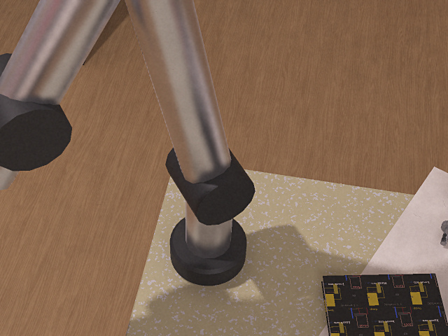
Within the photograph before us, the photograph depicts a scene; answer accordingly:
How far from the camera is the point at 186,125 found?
788 mm

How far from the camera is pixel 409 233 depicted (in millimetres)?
1065

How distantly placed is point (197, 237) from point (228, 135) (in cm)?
110.7

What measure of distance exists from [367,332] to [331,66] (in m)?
1.375

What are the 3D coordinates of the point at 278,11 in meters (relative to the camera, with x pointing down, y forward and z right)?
(-0.468, 2.385, 0.162)

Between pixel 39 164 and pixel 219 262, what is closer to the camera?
pixel 39 164

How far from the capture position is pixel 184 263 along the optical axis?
985 mm

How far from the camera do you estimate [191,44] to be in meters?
0.708

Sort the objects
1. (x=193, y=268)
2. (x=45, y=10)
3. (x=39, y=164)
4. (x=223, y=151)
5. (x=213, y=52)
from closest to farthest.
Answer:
(x=45, y=10) < (x=39, y=164) < (x=223, y=151) < (x=193, y=268) < (x=213, y=52)

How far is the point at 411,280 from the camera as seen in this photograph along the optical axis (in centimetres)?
100.0

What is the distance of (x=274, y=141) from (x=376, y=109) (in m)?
0.303

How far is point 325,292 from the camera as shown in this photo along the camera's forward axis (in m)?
0.985

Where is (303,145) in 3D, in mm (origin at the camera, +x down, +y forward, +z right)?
(-58, 2040, 203)

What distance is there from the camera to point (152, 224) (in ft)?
6.122

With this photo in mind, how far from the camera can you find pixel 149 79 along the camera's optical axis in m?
2.181

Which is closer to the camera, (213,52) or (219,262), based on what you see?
(219,262)

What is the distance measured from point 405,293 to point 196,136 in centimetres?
36.4
